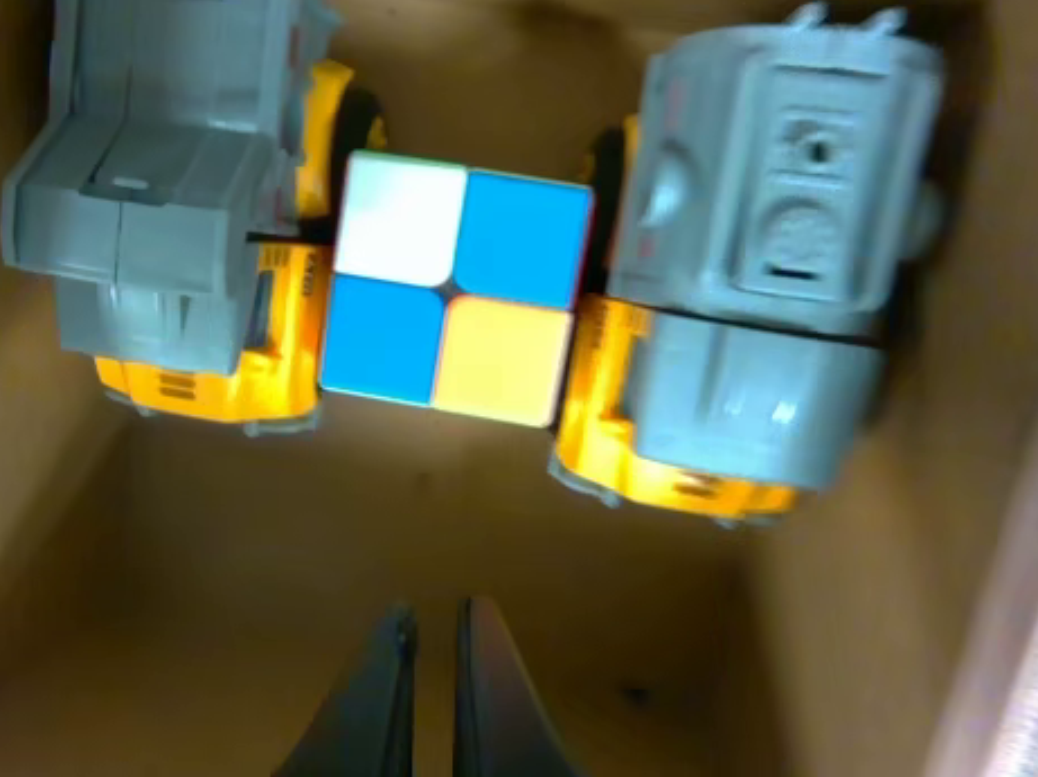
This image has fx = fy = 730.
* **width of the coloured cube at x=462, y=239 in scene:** 4.9 centimeters
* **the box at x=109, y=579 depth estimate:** 22.1 centimeters
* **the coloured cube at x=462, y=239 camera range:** 15.0 centimeters
